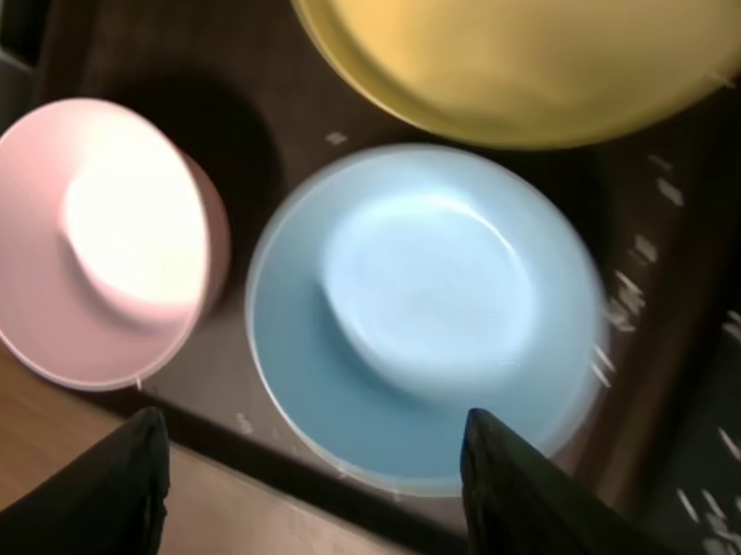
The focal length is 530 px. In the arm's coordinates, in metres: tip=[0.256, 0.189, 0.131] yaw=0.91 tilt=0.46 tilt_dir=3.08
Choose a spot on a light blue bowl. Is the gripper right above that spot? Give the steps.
Light blue bowl: pixel (427, 318)
Where the gripper would land: (395, 327)
Error right in the image ≈ 0.013 m
Error up in the image ≈ 0.004 m
Image right, in the arm's axes = (cos(yaw), sin(yaw)) = (cos(0.91), sin(0.91)) = (0.614, 0.790)
Image up, in the arm's axes = (-sin(yaw), cos(yaw)) = (-0.790, 0.614)
Move = error right * image right + error up * image up = 0.013 * (0.614, 0.790) + 0.004 * (-0.790, 0.614) = (0.005, 0.013) m
Goal = tip + move = (0.256, 0.189) + (0.005, 0.013) = (0.261, 0.202) m
Distance to move = sqrt(0.005^2 + 0.013^2) = 0.014 m
Lined up (within 0.02 m)? 0.014 < 0.02, so yes
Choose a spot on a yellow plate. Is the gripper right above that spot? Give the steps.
Yellow plate: pixel (512, 60)
Where the gripper would land: (395, 327)
Error right in the image ≈ 0.044 m
Error up in the image ≈ 0.109 m
Image right, in the arm's axes = (cos(yaw), sin(yaw)) = (cos(0.91), sin(0.91)) = (0.614, 0.790)
Image up, in the arm's axes = (-sin(yaw), cos(yaw)) = (-0.790, 0.614)
Move = error right * image right + error up * image up = 0.044 * (0.614, 0.790) + 0.109 * (-0.790, 0.614) = (-0.059, 0.102) m
Goal = tip + move = (0.256, 0.189) + (-0.059, 0.102) = (0.197, 0.291) m
Distance to move = sqrt((-0.059)^2 + 0.102^2) = 0.118 m
Lined up (within 0.02 m)? 0.118 >= 0.02, so no
